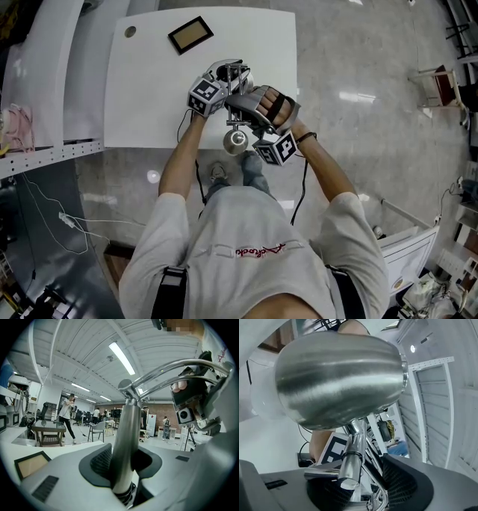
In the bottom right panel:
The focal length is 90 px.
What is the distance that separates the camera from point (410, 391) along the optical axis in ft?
2.135

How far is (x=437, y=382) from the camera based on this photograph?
0.698m

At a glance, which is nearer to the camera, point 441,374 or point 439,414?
point 441,374

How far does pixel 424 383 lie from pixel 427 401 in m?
0.258

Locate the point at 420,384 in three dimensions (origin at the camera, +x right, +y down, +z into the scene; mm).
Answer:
(907, -458, 1038)

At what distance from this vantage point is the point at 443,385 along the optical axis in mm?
618

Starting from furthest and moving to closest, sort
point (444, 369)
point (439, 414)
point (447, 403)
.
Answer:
point (439, 414), point (447, 403), point (444, 369)

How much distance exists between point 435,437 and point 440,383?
86.0 cm

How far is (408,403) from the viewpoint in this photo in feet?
2.709

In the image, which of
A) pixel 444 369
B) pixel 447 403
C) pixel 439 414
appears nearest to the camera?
pixel 444 369

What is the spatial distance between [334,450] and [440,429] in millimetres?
1375

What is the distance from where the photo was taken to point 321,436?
15.5 cm

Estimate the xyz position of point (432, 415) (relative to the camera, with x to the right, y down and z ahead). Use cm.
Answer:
(107.2, 1.9, 99.1)

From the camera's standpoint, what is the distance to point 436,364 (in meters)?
0.495

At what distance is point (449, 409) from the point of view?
2.030ft

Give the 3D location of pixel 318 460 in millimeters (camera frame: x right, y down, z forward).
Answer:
(-71, 77, 137)

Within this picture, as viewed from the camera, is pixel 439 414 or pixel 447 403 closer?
pixel 447 403

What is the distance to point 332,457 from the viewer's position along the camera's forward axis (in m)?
0.126

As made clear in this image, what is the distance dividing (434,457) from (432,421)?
2.579 feet

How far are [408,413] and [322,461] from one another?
41.21 inches

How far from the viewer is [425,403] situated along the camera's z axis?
3.575 ft

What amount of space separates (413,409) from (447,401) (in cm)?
42.2
